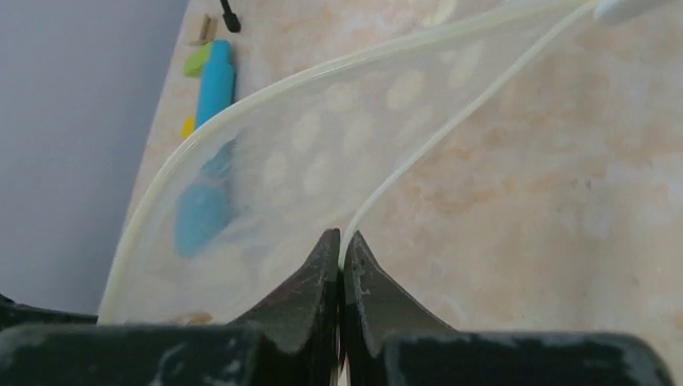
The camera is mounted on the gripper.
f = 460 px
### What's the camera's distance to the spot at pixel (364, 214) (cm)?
Roughly 31.1 cm from the viewpoint.

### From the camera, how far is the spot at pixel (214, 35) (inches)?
About 21.0 in from the camera.

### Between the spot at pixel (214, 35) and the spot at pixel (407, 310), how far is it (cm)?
Somewhere around 51.9 cm.

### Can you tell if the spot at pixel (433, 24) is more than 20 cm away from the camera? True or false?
True.

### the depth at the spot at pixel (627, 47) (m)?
Roughly 0.218 m.

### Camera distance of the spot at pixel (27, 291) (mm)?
About 574 mm from the camera.

